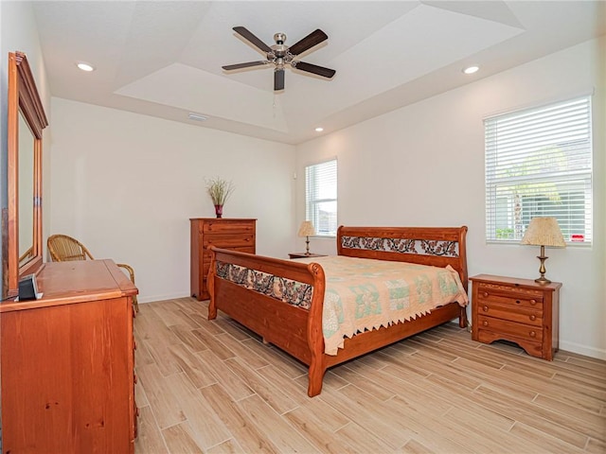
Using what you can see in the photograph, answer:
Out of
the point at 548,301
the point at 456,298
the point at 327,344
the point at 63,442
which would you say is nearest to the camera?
the point at 63,442

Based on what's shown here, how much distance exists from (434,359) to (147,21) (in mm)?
3872

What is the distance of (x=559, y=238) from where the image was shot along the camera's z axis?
271 cm

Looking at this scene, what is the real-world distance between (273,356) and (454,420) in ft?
4.96

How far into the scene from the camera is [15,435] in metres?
1.26

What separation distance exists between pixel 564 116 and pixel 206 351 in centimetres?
404

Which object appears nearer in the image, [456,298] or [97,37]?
[97,37]

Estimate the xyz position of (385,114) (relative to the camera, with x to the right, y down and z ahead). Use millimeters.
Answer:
(1209, -1637, 4547)

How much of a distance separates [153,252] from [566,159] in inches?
203

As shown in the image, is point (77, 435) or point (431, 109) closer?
point (77, 435)

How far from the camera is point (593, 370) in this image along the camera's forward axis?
8.32ft

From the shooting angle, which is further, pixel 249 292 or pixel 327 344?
pixel 249 292

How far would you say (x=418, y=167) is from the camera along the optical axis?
4.15m

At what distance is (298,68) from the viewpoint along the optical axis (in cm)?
303

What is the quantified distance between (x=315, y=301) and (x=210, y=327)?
1897 mm

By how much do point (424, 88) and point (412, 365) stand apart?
10.0 feet

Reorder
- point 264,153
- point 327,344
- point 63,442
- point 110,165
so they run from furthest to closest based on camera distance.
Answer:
1. point 264,153
2. point 110,165
3. point 327,344
4. point 63,442

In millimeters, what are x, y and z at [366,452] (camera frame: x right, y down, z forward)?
(343, 1211, 1671)

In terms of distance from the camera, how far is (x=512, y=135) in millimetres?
3285

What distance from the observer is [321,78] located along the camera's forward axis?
3.83 metres

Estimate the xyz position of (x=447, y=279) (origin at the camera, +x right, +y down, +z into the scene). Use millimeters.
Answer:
(1565, 570, 3379)

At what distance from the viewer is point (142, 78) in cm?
384

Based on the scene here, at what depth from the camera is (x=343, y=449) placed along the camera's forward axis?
5.56 ft
